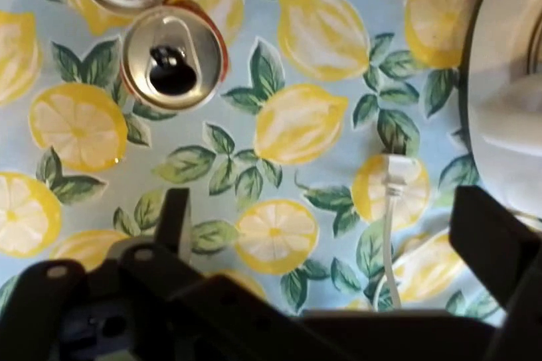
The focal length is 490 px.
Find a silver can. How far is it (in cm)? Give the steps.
Position in the image: (175, 63)
Endpoints: (120, 68), (225, 47)
Size in pixels = √((225 - 120)² + (68 - 47)²) = 107 px
Physical size ≈ 5.6 cm
Depth = focal length · physical size / size in pixels = 490 · 5.6 / 107 = 25.6 cm
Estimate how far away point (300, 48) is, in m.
0.409
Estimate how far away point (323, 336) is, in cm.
8.2
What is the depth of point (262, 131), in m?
0.424
